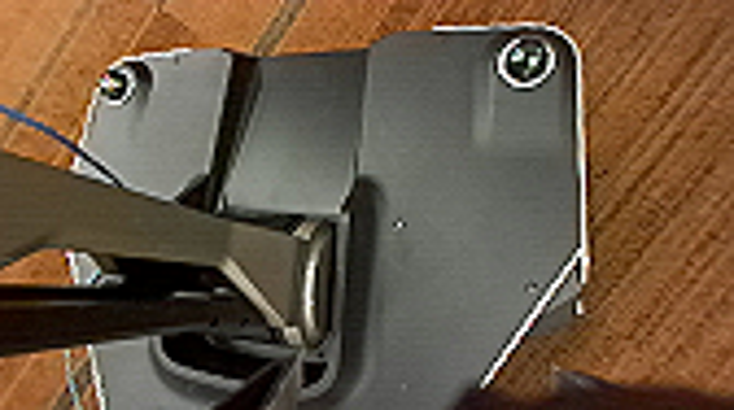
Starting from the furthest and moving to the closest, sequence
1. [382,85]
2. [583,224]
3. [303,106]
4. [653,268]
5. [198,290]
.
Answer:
1. [653,268]
2. [303,106]
3. [382,85]
4. [583,224]
5. [198,290]

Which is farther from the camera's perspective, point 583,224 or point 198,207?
point 198,207

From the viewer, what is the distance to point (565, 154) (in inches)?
15.60

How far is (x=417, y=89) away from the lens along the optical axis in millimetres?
445

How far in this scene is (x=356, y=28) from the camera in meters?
0.776

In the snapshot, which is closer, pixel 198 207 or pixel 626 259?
pixel 198 207

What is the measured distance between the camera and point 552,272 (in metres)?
0.382

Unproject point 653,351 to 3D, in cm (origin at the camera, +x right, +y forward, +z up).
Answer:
(42.2, 57.8, -21.6)

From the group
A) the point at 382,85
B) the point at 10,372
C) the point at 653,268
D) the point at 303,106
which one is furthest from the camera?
the point at 10,372

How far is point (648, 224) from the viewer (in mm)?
606

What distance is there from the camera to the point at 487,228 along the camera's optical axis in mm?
402

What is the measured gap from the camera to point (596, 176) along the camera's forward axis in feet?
2.051

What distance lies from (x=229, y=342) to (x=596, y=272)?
1.758 feet

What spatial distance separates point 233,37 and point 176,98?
39.4cm

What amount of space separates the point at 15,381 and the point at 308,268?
1000 millimetres

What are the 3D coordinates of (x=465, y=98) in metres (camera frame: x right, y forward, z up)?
(0.108, 0.430, 0.117)

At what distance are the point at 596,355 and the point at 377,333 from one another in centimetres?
38.7

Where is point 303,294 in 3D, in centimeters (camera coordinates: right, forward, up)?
(-6.0, 38.0, -8.6)

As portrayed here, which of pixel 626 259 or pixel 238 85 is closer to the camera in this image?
pixel 238 85

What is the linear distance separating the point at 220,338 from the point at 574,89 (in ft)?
1.503

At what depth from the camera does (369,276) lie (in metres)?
0.407

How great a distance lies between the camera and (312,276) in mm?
384

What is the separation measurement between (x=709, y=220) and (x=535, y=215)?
393mm
